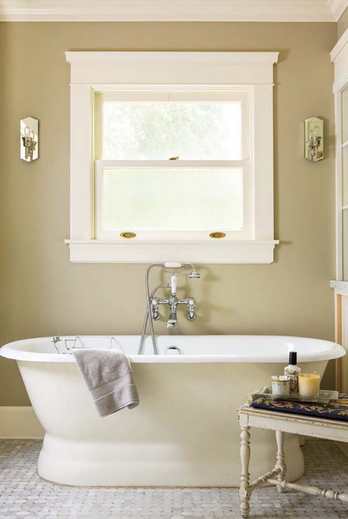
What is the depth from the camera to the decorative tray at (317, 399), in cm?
206.2
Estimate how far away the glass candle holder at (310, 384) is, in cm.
204.1
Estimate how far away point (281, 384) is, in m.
2.05
